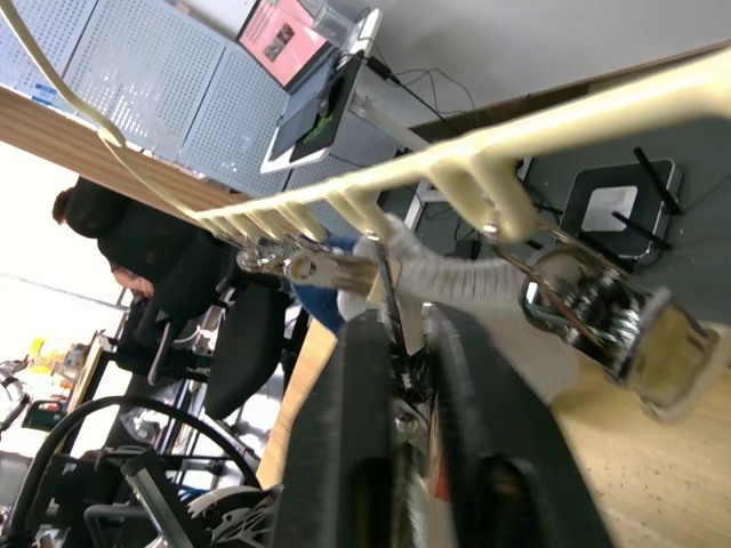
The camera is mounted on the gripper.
For the metal clip @ (384, 279) versus the spot at pixel (155, 475), the deeper object is the spot at pixel (155, 475).
A straight line from the spot at pixel (185, 520) to the spot at pixel (501, 174) would be 17 cm long.
For the spot at pixel (185, 520) versus the spot at pixel (592, 114), closer to the camera is the spot at pixel (592, 114).
Looking at the spot at pixel (650, 454) and the spot at pixel (218, 49), the camera sits closer to the spot at pixel (650, 454).
The spot at pixel (501, 174) appears at a camera distance of 8 cm.
The photo places the spot at pixel (476, 170) at a depth of 8 cm.
Taking depth into account, the spot at pixel (476, 170) and the metal clip @ (384, 279) are 3 cm apart.
